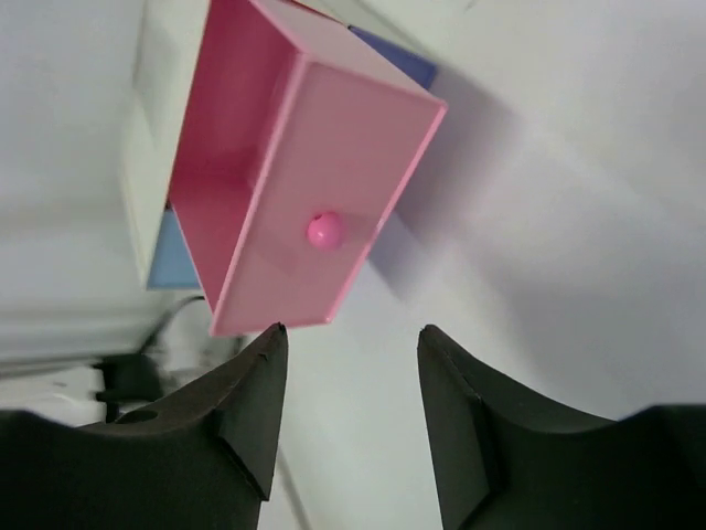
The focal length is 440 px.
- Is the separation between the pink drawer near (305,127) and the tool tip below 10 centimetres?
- yes
